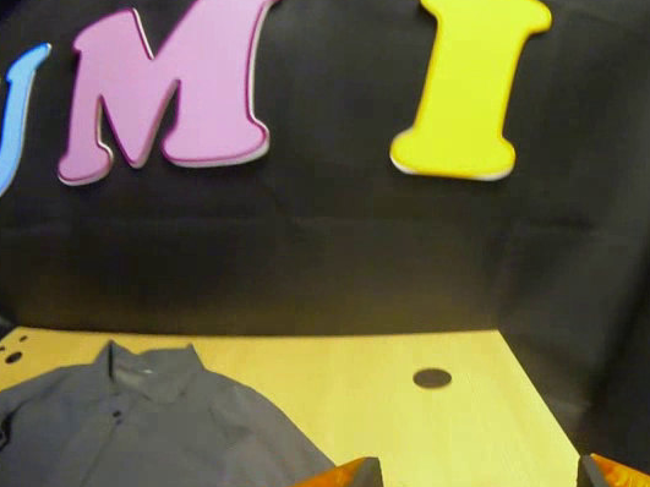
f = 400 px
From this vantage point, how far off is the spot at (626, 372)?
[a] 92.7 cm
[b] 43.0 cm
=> b
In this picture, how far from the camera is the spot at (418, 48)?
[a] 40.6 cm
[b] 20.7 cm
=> a
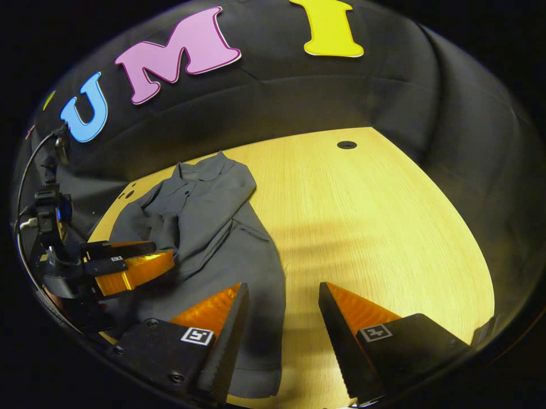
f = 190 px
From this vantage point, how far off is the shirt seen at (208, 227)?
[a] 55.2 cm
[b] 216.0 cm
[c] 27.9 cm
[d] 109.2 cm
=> c
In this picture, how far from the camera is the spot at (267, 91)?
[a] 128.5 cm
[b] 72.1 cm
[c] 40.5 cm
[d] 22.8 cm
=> c
